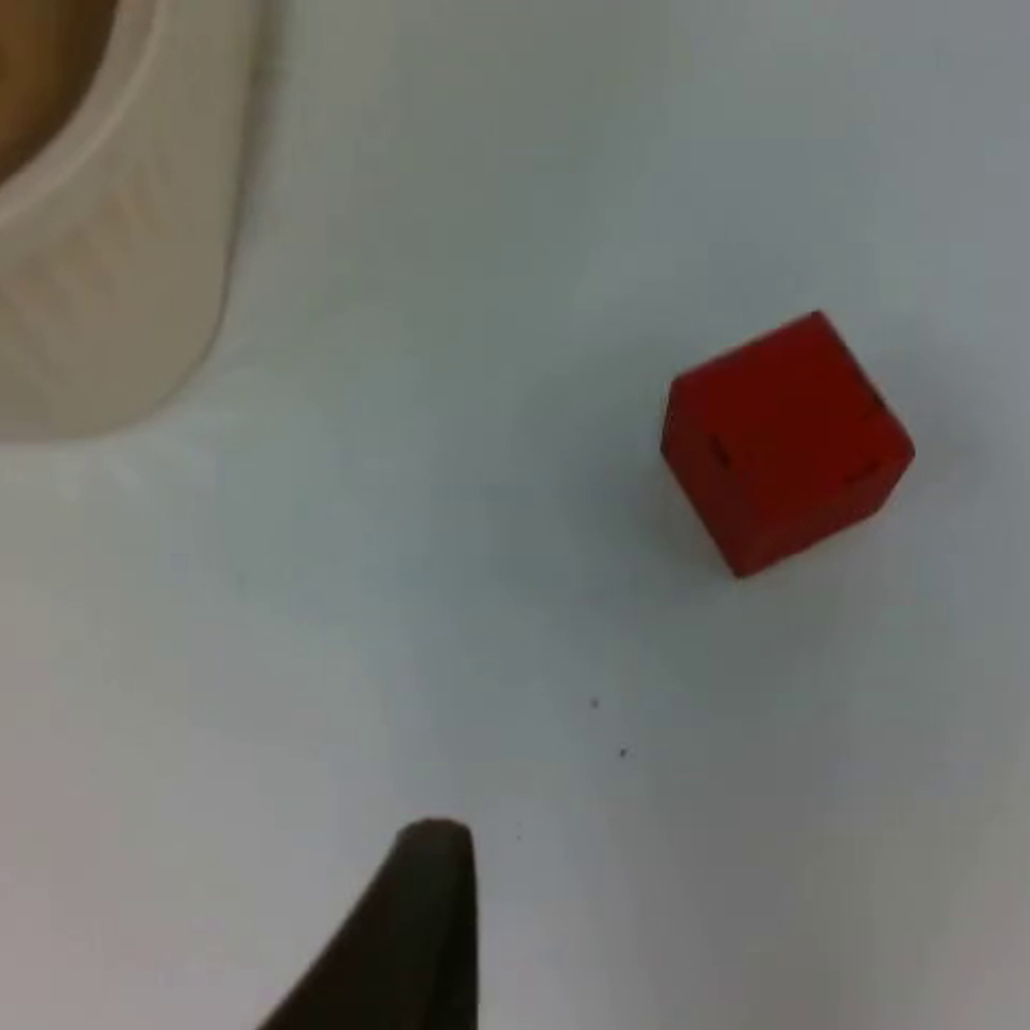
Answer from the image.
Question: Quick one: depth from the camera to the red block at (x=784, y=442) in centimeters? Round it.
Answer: around 36 centimetres

